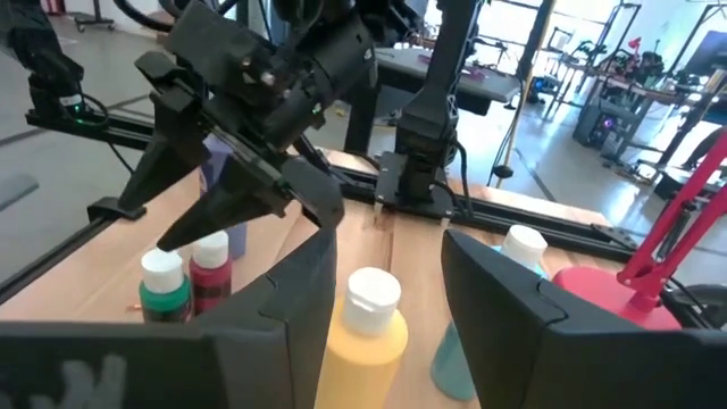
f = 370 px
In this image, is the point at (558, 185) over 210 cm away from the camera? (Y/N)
Y
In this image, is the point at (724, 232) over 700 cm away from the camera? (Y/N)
N
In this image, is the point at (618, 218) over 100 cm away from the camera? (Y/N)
Y
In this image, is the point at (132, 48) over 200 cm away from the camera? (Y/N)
Y
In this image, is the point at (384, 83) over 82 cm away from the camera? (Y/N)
Y
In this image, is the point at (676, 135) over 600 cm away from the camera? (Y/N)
N
